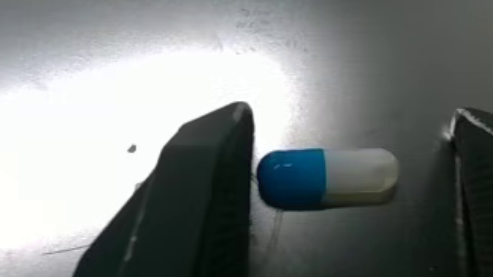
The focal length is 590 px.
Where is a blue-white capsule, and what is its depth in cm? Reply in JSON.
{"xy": [297, 177], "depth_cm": 9.7}
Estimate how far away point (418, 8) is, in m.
0.114
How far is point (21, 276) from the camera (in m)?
0.091
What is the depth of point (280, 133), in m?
0.101
